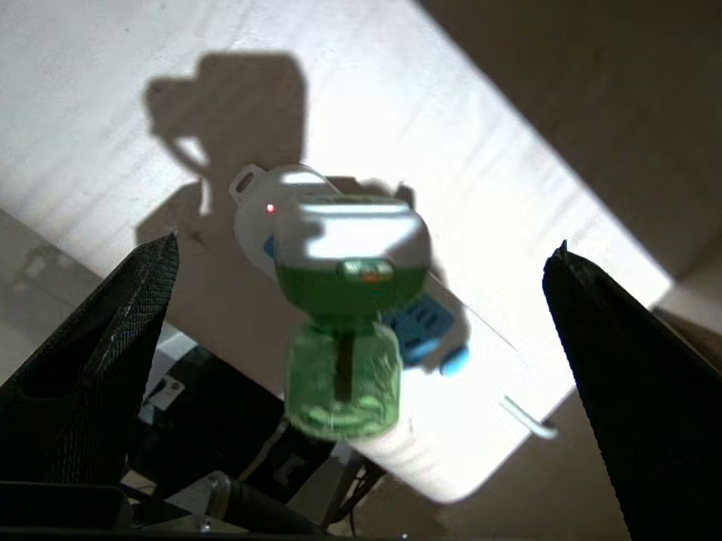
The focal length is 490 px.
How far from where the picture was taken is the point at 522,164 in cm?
26.6

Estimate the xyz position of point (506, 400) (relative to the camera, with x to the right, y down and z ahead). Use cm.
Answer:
(8.9, 8.0, 30.6)

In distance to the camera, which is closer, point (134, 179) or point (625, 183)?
point (134, 179)

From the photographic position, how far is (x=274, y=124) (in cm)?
23.5

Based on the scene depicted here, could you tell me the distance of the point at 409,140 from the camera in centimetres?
25.1

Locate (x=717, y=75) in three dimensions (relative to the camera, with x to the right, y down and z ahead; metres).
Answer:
(0.186, -0.102, 0.270)

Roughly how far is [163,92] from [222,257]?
0.084 meters

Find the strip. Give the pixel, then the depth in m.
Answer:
[251, 222], 0.246 m

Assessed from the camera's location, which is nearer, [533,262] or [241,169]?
[241,169]

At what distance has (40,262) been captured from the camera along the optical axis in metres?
0.916

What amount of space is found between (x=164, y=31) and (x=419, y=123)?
127 mm

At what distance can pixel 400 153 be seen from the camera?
0.252 metres

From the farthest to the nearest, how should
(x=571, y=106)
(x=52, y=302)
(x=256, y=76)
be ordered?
1. (x=52, y=302)
2. (x=571, y=106)
3. (x=256, y=76)

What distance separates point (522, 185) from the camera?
0.270m

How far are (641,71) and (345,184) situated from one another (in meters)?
0.169

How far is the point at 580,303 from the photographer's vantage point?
4.22 inches

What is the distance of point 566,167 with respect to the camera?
0.893 feet

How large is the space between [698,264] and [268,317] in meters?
0.248
